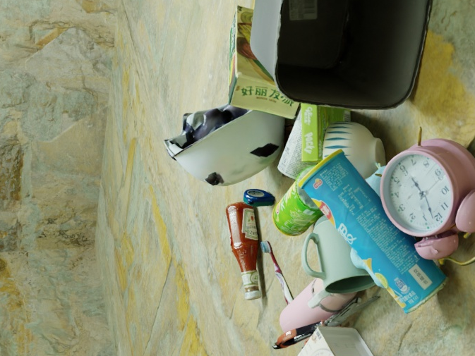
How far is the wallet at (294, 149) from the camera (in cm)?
114.3
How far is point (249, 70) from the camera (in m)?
1.065
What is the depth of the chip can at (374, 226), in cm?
80.5
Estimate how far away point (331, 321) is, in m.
1.006
